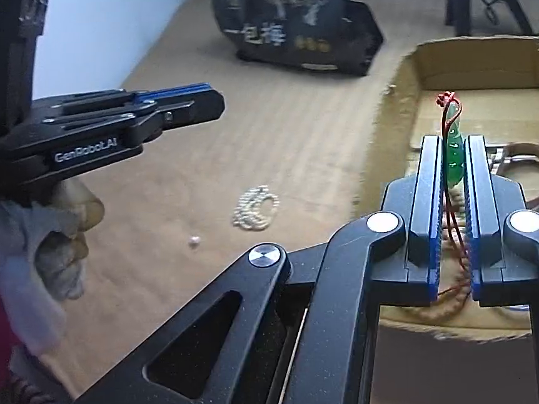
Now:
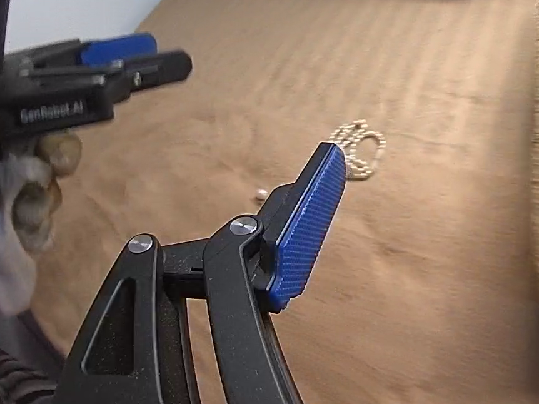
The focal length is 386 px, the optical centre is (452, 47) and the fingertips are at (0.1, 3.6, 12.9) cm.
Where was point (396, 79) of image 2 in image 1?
[291, 153]
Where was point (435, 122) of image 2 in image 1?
[316, 187]
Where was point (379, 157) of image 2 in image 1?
[273, 214]
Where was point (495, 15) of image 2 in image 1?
[373, 96]
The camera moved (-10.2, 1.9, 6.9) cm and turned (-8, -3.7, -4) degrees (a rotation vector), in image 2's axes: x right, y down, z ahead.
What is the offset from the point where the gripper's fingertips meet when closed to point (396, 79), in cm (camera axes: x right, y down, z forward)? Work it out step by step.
Match in image 1: (291, 153)
Lens distortion: too large to triangulate
Depth ≈ 31.7 cm
Right of the camera = (x − centre x) × depth / focal length = (396 − 452) × 31.7 / 386 = -4.6 cm
Down from the camera = (y − centre y) × depth / focal length = (79 − 47) × 31.7 / 386 = 2.6 cm
Offset = (right, down, depth) − fingertips = (-4.6, 2.6, 31.7) − (0.1, 3.6, 12.9) = (-4.7, -1.0, 18.8) cm
Between the fingers? no
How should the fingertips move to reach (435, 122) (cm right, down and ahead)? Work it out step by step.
Match in image 1: (316, 187)
Lens distortion: too large to triangulate
Depth ≈ 28.3 cm
Right of the camera = (x − centre x) × depth / focal length = (435 − 452) × 28.3 / 386 = -1.2 cm
Down from the camera = (y − centre y) × depth / focal length = (122 − 47) × 28.3 / 386 = 5.5 cm
Offset = (right, down, depth) − fingertips = (-1.2, 5.5, 28.3) − (0.1, 3.6, 12.9) = (-1.3, 1.9, 15.4) cm
Between the fingers? no
